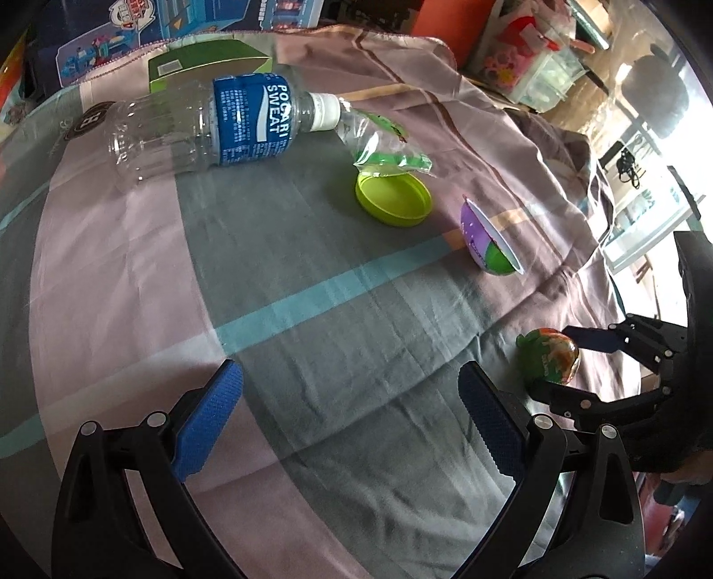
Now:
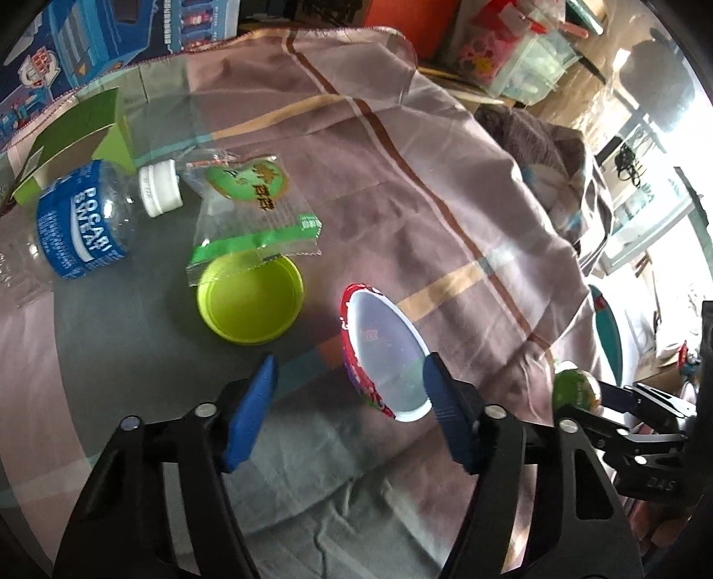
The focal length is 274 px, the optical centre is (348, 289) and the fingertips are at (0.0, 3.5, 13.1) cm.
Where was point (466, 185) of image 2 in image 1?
[508, 161]
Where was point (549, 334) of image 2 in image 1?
[576, 264]
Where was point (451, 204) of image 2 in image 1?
[499, 171]
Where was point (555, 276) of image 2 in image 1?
[573, 231]
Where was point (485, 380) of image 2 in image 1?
[541, 281]
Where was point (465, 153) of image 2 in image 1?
[504, 139]
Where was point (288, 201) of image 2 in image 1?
[411, 143]
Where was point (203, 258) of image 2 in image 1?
[365, 161]
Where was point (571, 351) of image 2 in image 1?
[592, 281]
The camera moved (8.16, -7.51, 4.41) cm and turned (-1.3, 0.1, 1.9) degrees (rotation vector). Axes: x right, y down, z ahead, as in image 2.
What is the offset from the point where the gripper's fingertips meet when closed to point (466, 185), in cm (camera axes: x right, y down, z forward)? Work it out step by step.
Match in image 1: (508, 161)
Lens distortion: too large to triangulate
Depth by eye ≈ 22.3 cm
Right of the camera ≈ 10.9 cm
Down from the camera ≈ -9.5 cm
Offset = (right, down, depth) - fingertips = (10.9, -9.5, 22.3) - (0.0, 3.5, 13.1) = (10.9, -13.0, 9.2) cm
Between the fingers? no
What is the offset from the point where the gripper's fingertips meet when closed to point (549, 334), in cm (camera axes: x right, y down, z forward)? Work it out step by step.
Match in image 1: (576, 264)
Lens distortion: too large to triangulate
Depth by eye ≈ 17.1 cm
Right of the camera ≈ 15.8 cm
Down from the camera ≈ 3.6 cm
Offset = (right, down, depth) - fingertips = (15.8, 3.6, 17.1) - (0.0, 3.5, 13.1) = (15.8, 0.1, 4.0) cm
Between the fingers? no
